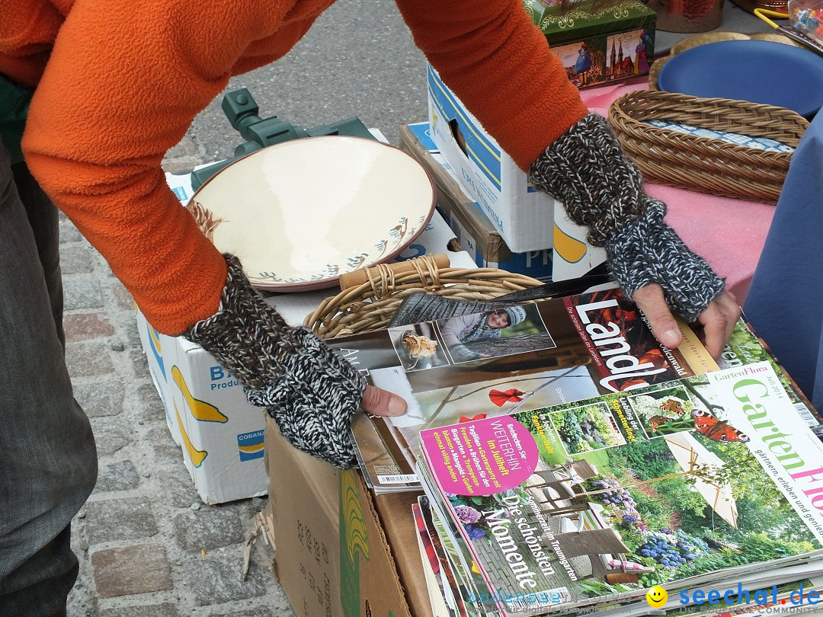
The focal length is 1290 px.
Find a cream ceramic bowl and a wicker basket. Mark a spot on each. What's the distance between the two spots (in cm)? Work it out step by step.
Cream ceramic bowl: at (315, 209), depth ≈ 144.2 cm
Wicker basket: at (405, 284), depth ≈ 116.5 cm
Difference across the image ≈ 13.5 cm
Depth difference = 144.2 − 116.5 = 27.7 cm
Distance = √(difference across the image² + depth difference²) = √(13.5² + 27.7²) = 30.8 cm
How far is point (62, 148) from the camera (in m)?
0.840
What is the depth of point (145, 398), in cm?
163.0
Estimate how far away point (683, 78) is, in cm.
142.5
